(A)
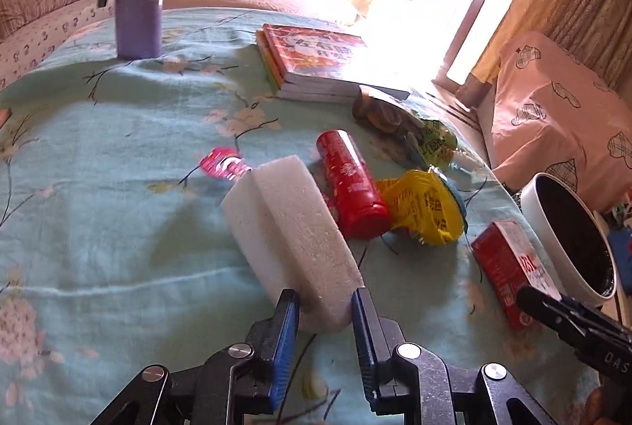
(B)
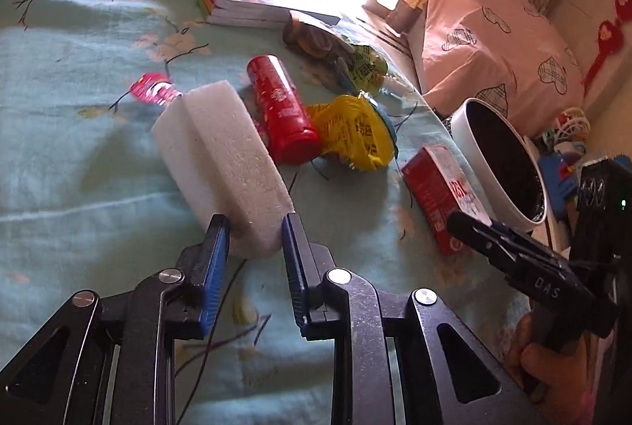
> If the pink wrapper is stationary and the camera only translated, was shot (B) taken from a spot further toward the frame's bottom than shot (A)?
yes
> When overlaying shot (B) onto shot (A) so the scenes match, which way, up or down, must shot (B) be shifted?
down
